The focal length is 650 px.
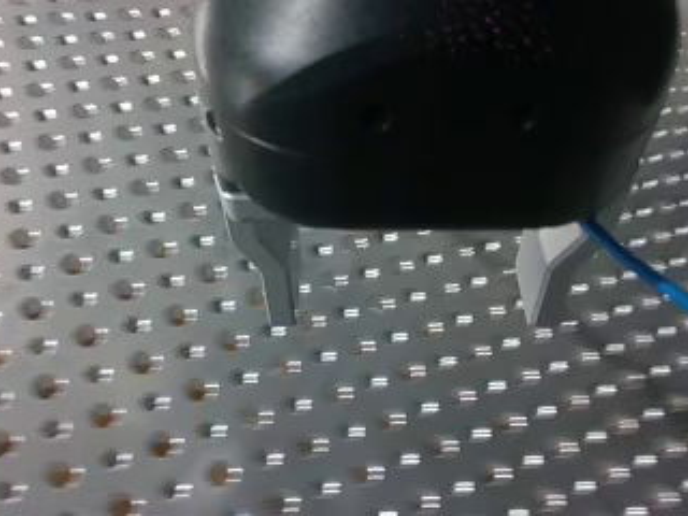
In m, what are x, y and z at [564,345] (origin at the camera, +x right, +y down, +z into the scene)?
(0.086, 0.034, 0.252)

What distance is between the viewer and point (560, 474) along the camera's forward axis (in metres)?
0.222

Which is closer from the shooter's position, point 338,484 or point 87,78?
point 338,484

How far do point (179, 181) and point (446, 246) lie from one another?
0.109 meters

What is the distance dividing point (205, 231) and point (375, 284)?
0.067 m

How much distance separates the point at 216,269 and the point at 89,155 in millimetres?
68

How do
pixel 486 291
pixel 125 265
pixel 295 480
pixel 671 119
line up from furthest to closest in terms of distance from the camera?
pixel 671 119, pixel 486 291, pixel 125 265, pixel 295 480

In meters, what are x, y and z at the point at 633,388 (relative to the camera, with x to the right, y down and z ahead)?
(0.111, 0.050, 0.248)

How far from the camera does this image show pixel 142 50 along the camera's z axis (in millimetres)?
291

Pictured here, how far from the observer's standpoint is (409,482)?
8.25 inches

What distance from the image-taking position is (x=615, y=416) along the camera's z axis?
0.239 meters

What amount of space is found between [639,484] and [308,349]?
12.6cm

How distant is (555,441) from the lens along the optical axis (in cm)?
22.8

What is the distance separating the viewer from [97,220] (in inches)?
9.42

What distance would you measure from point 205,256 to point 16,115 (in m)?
0.094

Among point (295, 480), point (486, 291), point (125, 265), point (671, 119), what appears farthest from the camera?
point (671, 119)

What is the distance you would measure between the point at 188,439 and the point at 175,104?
14.3cm

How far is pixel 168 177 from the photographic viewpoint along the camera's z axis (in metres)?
0.256

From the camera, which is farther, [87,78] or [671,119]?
[671,119]

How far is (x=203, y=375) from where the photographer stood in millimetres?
215

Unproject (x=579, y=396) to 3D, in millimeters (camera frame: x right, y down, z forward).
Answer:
(88, 52, 241)

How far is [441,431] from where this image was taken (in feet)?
0.727

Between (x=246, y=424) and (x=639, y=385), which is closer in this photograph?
(x=246, y=424)
